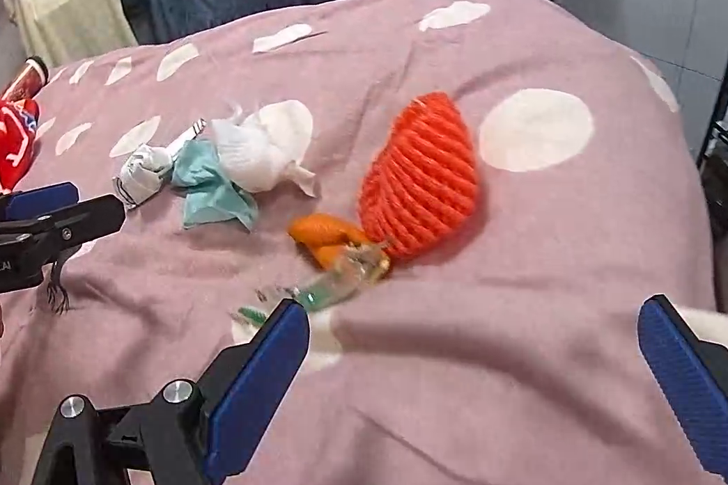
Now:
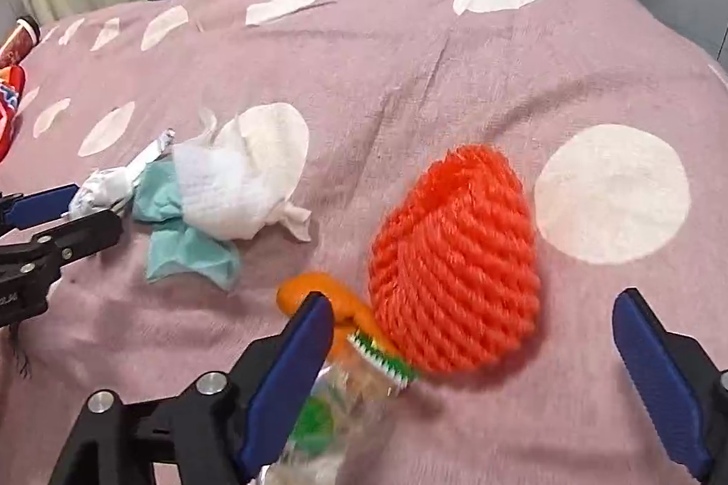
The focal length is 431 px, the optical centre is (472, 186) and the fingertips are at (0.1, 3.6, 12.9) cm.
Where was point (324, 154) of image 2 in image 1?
[324, 131]
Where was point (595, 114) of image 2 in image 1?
[523, 83]
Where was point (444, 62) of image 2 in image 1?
[412, 63]
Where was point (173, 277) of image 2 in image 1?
[205, 224]
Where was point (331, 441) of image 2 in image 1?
[331, 296]
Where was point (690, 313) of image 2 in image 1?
[595, 195]
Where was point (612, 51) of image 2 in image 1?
[538, 44]
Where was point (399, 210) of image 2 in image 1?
[380, 155]
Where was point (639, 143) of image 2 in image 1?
[555, 98]
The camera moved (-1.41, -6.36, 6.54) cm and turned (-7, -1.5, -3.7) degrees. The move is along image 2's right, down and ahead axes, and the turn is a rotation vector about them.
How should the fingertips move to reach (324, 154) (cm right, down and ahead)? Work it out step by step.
Same point in image 1: (324, 131)
Lens distortion: small
With the camera's turn undone = (324, 131) rotated by (7, 1.5, 3.7) degrees = (339, 68)
Disparity in y = 68 − 154 = -86 px
Pixels from centre = 68 − 186 = -118 px
Depth = (focal length × move down − pixels from centre × move ahead) / disparity = (431 × (-6.36) − (-118) × 6.54) / (-86) = (-2741.16 − (-771.72)) / (-86) = -1969.44 / (-86) = 22.9 cm
Right of the camera ≈ -8.2 cm
Down from the camera ≈ -1.8 cm
Offset = (right, down, depth) − fingertips = (-8.2, -1.8, 22.9) − (0.1, 3.6, 12.9) = (-8.3, -5.4, 10.0) cm
Between the fingers? no
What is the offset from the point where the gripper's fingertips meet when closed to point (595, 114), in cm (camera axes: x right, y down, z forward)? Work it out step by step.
Same point in image 1: (523, 83)
Lens distortion: small
With the camera's turn undone = (523, 83) rotated by (7, 1.5, 3.7) degrees = (545, 29)
Disparity in y = 29 − 114 = -85 px
Pixels from centre = 29 − 186 = -157 px
Depth = (focal length × move down − pixels from centre × move ahead) / disparity = (431 × (-6.36) − (-157) × 6.54) / (-85) = (-2741.16 − (-1026.78)) / (-85) = -1714.38 / (-85) = 20.2 cm
Right of the camera ≈ 5.9 cm
Down from the camera ≈ -3.5 cm
Offset = (right, down, depth) − fingertips = (5.9, -3.5, 20.2) − (0.1, 3.6, 12.9) = (5.8, -7.1, 7.3) cm
Between the fingers? no
